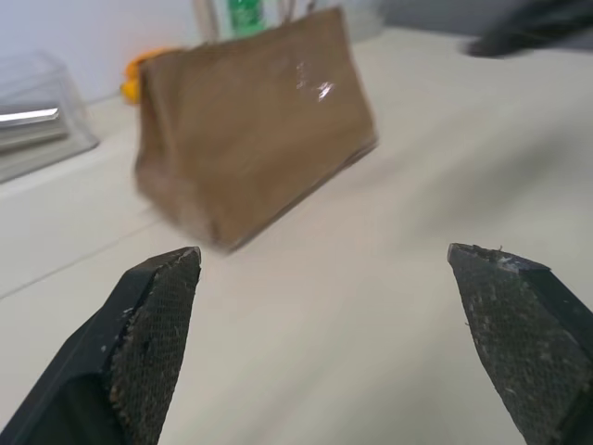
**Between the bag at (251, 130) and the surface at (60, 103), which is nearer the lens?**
The bag at (251, 130)

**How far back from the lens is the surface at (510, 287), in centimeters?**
~7.5 centimeters

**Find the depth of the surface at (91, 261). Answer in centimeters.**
~28.4 centimeters

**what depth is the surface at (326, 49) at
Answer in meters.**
~0.326 meters

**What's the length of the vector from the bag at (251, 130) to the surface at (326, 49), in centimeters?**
~11.4 centimeters

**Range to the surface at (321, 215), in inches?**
~11.9 inches

